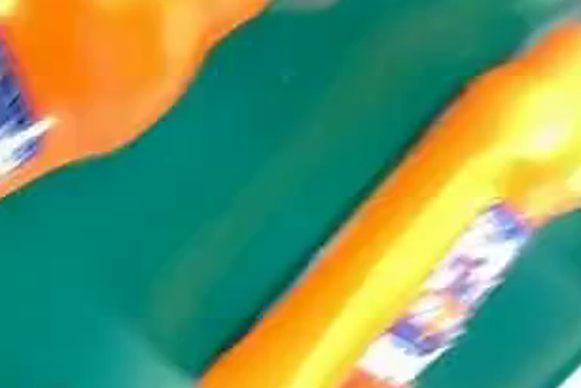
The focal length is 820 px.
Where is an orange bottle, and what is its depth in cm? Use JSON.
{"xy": [508, 163], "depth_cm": 36.3}
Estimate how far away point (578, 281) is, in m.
0.599
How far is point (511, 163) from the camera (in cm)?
36.3
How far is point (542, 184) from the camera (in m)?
0.372
